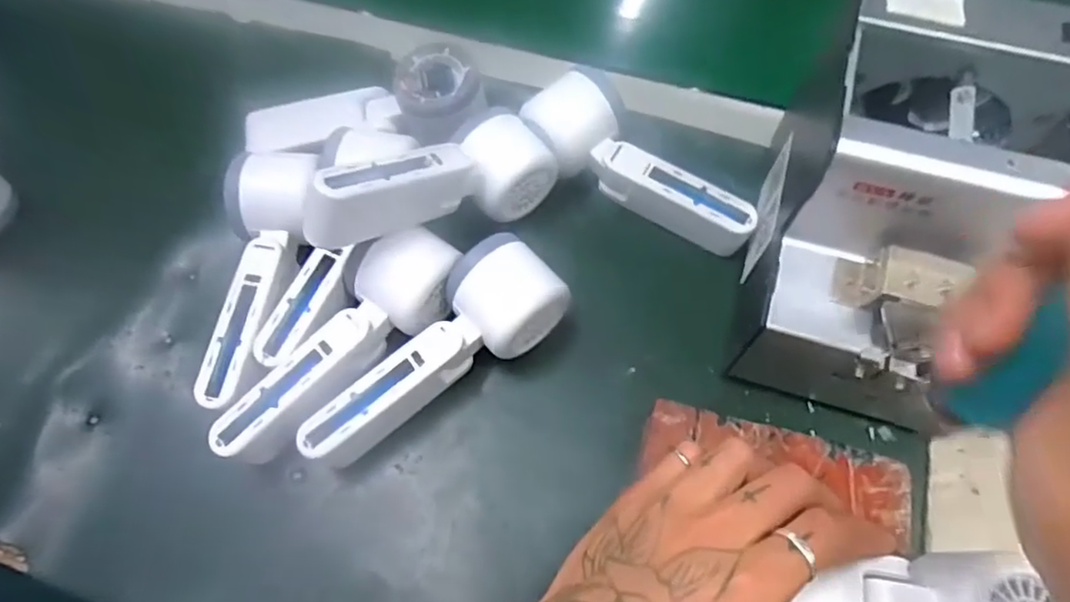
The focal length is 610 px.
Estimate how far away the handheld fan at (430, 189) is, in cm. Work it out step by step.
Opposite edges: (303, 231), (552, 156)
Physical size across the view ≈ 15.3 cm
Size in pixels = sqrt((552 - 303)^2 + (231 - 156)^2) = 260 px
Distance from the camera = focal length * physical size / size in pixels = 610 * 15.3 / 260 = 35.9 cm
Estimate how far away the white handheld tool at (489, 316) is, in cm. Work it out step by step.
Opposite edges: (333, 467), (542, 260)
Physical size across the view ≈ 16.8 cm
Size in pixels = sqrt((542 - 333)^2 + (467 - 260)^2) = 294 px
Distance from the camera = focal length * physical size / size in pixels = 610 * 16.8 / 294 = 34.9 cm
